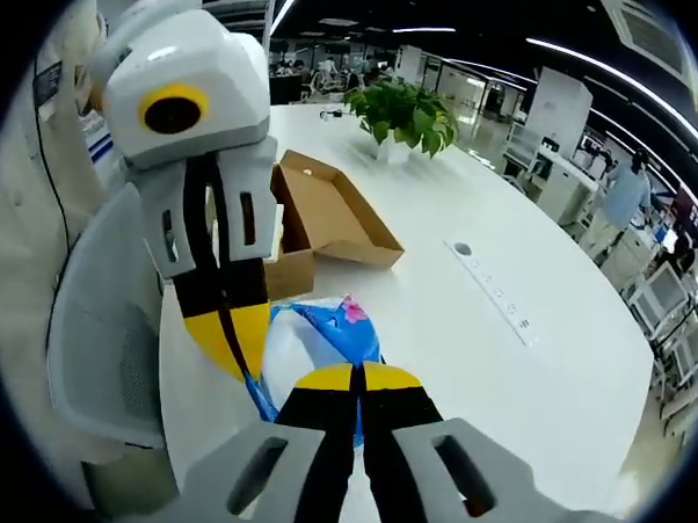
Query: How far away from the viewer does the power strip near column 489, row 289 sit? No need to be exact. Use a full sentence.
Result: In camera coordinates, the power strip near column 489, row 289 has a depth of 417 millimeters.
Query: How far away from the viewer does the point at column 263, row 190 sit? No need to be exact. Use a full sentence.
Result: In camera coordinates, the point at column 263, row 190 has a depth of 111 millimeters.
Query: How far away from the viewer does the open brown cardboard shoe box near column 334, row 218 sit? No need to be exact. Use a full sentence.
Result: In camera coordinates, the open brown cardboard shoe box near column 334, row 218 has a depth of 435 millimeters.
